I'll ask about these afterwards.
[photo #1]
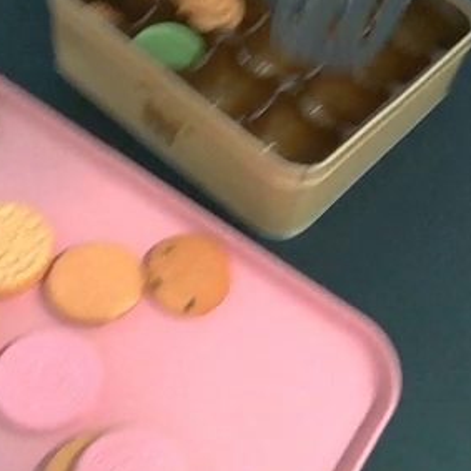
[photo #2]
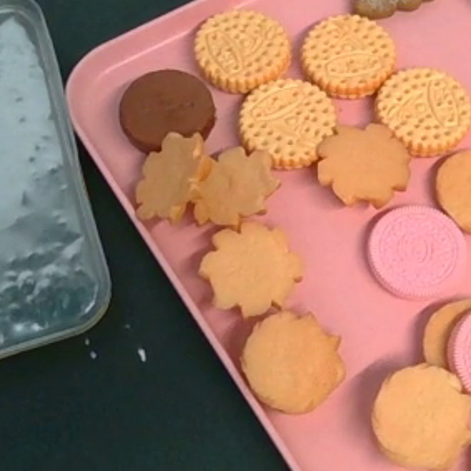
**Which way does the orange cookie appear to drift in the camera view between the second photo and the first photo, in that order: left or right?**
Left.

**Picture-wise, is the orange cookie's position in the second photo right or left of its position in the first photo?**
Right.

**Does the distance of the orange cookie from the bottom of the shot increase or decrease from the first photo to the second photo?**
Increase.

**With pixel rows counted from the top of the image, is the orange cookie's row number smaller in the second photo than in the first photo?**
Yes.

